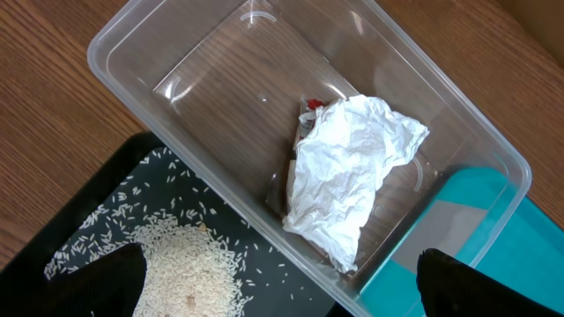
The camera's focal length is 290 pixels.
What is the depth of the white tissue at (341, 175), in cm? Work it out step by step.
Real span ≈ 7.9 cm
Edge pixels: (296, 151), (375, 193)
Span in pixels = √((375 - 296)² + (193 - 151)²) = 89 px
Depth = focal length × real span / span in pixels = 290 × 7.9 / 89 = 25.7 cm
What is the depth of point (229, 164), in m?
0.298
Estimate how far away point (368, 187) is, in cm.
25.3
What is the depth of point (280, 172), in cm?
30.5
